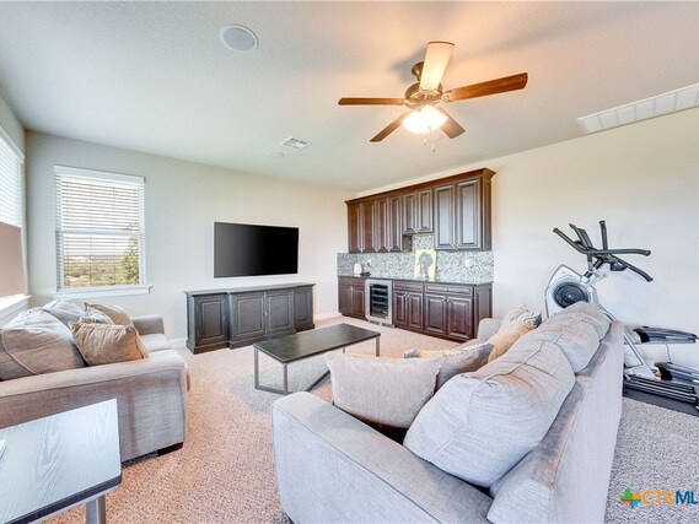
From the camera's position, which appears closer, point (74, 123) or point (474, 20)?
point (474, 20)

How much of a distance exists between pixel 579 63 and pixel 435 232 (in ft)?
8.79

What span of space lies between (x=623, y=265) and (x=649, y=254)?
0.23 m

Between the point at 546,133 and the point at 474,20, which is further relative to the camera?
the point at 546,133

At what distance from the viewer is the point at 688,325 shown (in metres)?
3.21

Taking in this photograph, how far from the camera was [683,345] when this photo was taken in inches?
128

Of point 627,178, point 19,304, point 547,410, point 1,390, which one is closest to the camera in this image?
point 547,410

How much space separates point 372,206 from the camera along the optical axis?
5668 millimetres

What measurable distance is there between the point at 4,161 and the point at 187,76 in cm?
183

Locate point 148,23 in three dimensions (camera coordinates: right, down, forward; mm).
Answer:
(-1199, -1409, 1690)

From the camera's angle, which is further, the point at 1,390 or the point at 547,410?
the point at 1,390

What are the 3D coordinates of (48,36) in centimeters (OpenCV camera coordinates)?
(-187, -140, 173)

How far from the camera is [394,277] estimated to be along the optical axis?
550cm

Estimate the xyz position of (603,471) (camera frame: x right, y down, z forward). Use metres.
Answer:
(1.07, 0.89, 1.33)

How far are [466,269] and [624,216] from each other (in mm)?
1870

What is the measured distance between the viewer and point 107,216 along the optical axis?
349cm

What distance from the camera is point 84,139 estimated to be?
3226mm

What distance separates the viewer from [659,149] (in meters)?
3.29

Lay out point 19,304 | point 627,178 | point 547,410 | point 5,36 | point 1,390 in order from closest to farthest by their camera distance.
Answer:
point 547,410
point 1,390
point 5,36
point 19,304
point 627,178

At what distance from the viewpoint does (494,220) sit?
14.7ft

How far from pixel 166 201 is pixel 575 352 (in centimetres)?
444

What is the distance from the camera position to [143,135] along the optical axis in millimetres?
3167

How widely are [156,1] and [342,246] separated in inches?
190
